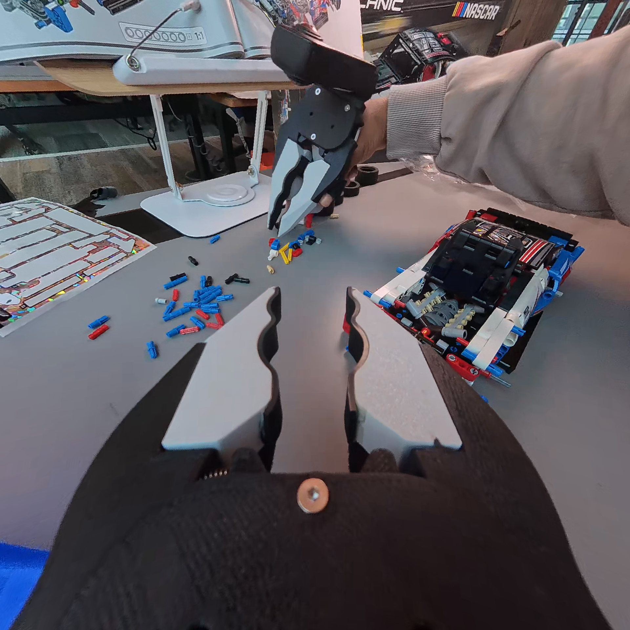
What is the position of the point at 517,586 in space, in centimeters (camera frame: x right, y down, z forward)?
(3.1, 4.1, 4.0)

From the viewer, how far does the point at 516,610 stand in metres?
0.04

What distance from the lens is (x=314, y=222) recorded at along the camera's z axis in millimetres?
388

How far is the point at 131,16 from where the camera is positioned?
24.0 cm

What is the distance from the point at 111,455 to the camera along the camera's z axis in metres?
0.06

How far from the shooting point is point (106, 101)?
120.5 cm

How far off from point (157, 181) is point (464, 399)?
287.2cm

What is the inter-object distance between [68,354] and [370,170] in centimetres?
52.7

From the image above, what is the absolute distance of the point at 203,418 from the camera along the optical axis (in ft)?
0.22

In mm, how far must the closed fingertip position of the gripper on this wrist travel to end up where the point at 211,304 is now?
141

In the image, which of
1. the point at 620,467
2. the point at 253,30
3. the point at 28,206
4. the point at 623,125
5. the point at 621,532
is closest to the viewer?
the point at 621,532

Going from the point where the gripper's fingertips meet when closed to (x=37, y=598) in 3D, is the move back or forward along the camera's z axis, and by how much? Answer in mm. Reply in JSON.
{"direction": "back", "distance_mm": 111}

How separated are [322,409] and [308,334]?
7.1 cm

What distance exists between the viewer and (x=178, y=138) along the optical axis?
316.0cm

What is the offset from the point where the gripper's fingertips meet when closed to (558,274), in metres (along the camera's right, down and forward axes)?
(0.223, -0.023, 0.090)

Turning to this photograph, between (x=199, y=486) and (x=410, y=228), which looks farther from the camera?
(x=410, y=228)

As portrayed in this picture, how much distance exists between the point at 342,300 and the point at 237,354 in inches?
7.68

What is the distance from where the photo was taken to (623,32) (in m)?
0.21

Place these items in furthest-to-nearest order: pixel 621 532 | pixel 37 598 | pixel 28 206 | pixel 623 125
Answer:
pixel 28 206, pixel 623 125, pixel 621 532, pixel 37 598

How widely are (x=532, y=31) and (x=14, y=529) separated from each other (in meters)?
7.15

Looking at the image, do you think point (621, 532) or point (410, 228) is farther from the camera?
point (410, 228)

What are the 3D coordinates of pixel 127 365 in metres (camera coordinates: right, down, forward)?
(-0.148, 0.040, 0.209)

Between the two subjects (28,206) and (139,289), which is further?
(28,206)

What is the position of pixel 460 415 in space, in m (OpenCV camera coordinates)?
(0.038, 0.026, 0.069)

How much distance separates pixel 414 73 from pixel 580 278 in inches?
18.65

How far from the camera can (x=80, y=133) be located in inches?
125.20

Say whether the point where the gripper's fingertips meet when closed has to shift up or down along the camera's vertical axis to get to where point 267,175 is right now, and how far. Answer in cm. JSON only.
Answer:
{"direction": "up", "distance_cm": 26.1}
